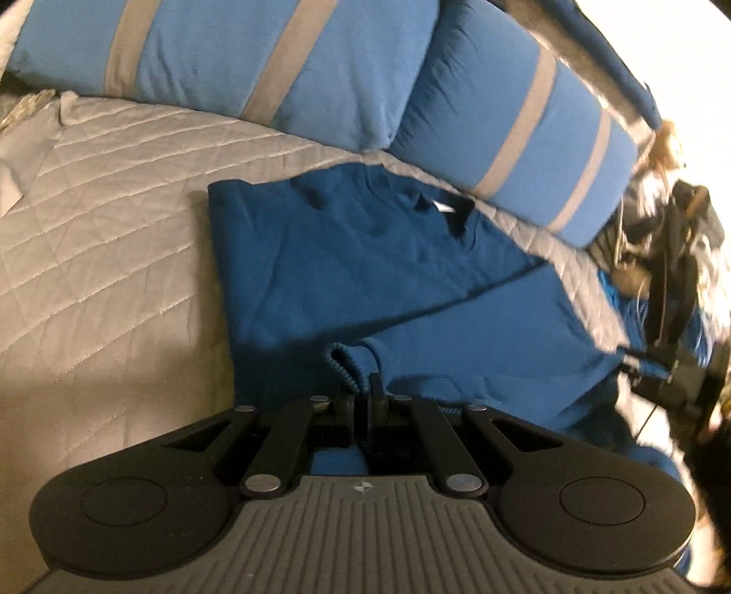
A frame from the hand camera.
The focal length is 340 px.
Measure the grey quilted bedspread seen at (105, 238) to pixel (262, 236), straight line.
about 130 mm
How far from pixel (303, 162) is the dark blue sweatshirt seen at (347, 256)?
about 190 mm
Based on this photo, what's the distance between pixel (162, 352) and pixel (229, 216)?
about 116 mm
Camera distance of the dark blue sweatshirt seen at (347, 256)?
about 267 mm
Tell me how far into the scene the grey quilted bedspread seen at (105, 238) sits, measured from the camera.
about 199 mm
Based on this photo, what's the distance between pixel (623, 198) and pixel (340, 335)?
about 850 mm
